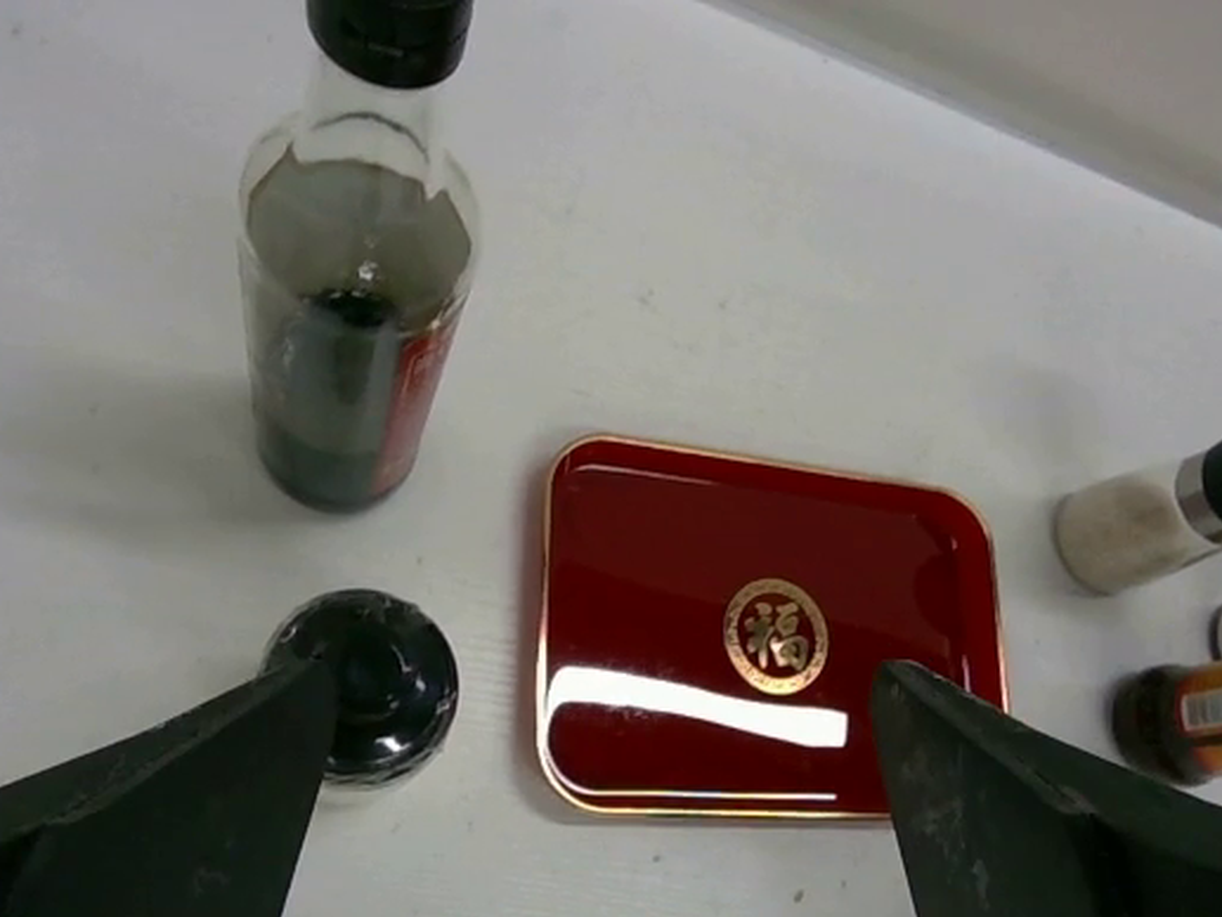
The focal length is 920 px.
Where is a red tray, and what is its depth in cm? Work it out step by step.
Position in the image: (769, 625)
Endpoints: (767, 814), (778, 465)
Span in the image = √((778 − 767)² + (814 − 465)²) = 349 px
Real span ≈ 17.1 cm
Depth = focal length × real span / span in the image = 920 × 17.1 / 349 = 45.1 cm
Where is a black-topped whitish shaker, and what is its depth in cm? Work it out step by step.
Position in the image: (367, 681)
Endpoints: (318, 596), (420, 766)
Span in the image = √((420 − 318)² + (766 − 596)²) = 198 px
Real span ≈ 6.0 cm
Depth = focal length × real span / span in the image = 920 × 6.0 / 198 = 27.9 cm
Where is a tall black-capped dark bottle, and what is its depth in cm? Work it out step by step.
Position in the image: (355, 284)
Endpoints: (239, 256), (473, 256)
Span in the image = 473 − 239 = 234 px
Real span ≈ 6.1 cm
Depth = focal length × real span / span in the image = 920 × 6.1 / 234 = 24.0 cm
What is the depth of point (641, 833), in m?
0.399
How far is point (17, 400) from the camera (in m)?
0.358
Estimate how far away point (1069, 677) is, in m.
0.499
